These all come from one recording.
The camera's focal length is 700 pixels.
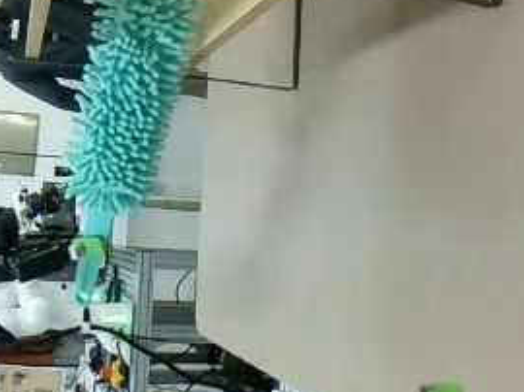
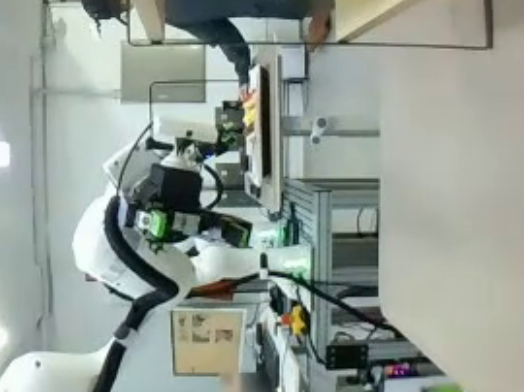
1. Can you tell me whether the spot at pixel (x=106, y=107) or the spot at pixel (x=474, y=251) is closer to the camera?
spot at pixel (x=474, y=251)
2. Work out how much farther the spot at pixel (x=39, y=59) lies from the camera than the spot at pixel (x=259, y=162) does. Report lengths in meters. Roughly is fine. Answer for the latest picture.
2.96
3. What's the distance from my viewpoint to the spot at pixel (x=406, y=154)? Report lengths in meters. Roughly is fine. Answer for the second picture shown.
0.96
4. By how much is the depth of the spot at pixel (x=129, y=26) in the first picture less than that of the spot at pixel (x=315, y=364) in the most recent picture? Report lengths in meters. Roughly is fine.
1.71
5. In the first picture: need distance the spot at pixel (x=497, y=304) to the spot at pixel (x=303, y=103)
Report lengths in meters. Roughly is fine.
0.43
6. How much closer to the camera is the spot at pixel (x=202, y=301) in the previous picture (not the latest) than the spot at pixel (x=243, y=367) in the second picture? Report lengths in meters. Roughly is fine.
1.94
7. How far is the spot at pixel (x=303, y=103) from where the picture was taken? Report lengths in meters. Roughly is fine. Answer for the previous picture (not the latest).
0.86
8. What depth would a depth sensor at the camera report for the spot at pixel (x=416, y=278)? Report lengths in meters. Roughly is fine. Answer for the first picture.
0.60
